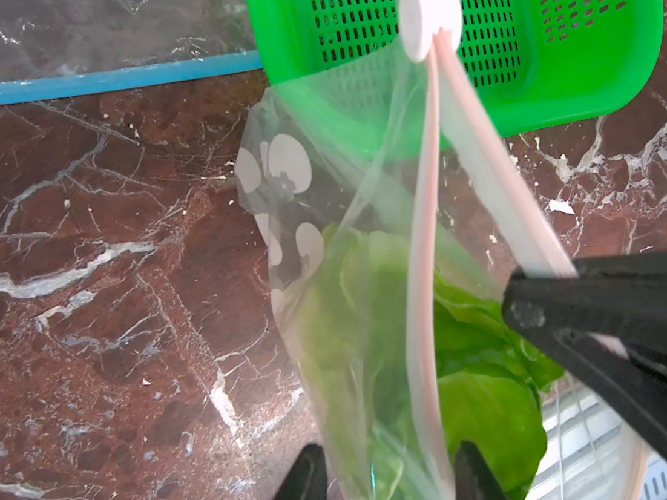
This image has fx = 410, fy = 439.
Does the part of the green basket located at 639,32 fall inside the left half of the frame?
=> no
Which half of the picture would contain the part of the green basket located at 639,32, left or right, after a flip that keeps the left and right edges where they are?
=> right
